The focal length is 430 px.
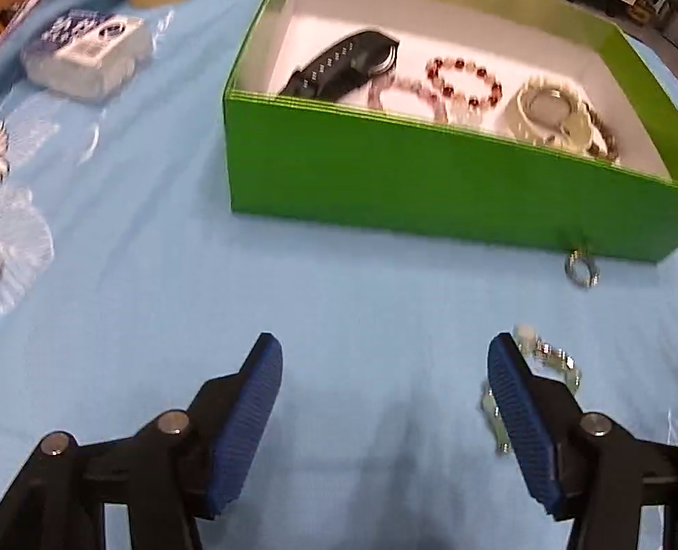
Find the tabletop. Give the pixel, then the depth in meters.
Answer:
(356,291), 0.193 meters

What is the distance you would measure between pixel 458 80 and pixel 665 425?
0.894 feet

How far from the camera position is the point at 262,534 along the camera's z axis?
0.451ft

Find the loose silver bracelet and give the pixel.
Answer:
[550,367]

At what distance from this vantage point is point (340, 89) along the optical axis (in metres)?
0.243

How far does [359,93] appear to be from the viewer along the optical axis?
0.255 meters

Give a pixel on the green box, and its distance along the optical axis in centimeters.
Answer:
[453, 194], 18.1 centimeters

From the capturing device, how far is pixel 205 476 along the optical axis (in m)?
0.069

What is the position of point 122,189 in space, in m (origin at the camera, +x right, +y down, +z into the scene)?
(-0.112, -0.041, 0.197)

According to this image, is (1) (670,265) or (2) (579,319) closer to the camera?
(2) (579,319)

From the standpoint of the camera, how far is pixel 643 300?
8.45 inches

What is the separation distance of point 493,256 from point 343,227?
0.080m

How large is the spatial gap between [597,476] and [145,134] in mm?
248

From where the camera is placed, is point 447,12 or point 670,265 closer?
point 670,265

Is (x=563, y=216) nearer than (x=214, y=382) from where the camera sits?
No

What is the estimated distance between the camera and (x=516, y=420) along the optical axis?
0.090 meters

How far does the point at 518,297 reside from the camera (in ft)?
0.668

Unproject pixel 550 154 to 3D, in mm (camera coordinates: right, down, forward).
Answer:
(85, -48, 153)

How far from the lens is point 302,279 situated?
0.629 ft

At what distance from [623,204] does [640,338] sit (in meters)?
0.084
